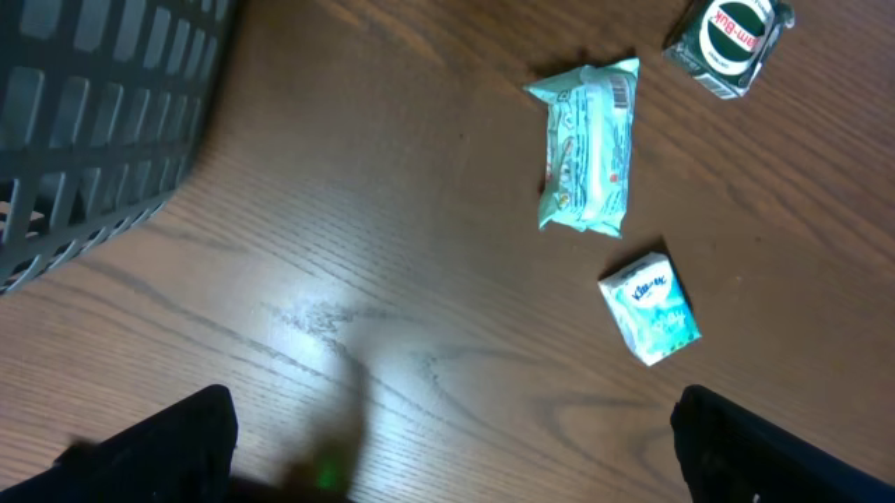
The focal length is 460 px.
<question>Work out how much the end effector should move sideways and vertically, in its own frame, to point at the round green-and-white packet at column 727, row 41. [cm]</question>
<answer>You'd move 18.9 cm to the right and 6.7 cm up.</answer>
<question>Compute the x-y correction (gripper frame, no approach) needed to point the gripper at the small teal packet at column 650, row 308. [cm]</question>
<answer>To line the gripper up with the small teal packet at column 650, row 308 in its own frame, it should move 15.0 cm to the right and 11.5 cm down.</answer>
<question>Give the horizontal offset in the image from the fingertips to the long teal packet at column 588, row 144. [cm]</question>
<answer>Should be 9.3 cm to the right.</answer>
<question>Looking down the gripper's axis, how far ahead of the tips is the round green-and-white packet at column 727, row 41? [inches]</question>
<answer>About 10.6 in along the axis.</answer>
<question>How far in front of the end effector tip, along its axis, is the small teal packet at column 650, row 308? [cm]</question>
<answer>Roughly 21.7 cm.</answer>
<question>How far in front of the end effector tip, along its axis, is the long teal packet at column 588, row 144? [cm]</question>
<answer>23.8 cm from the fingertips.</answer>
